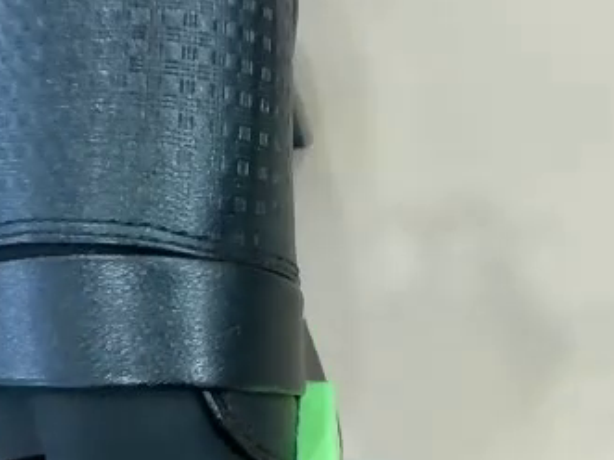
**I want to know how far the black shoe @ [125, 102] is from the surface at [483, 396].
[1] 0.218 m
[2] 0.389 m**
2

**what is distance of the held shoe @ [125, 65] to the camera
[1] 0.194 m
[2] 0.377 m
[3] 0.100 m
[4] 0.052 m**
3

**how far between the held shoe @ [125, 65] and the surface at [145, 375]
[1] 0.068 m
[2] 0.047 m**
2

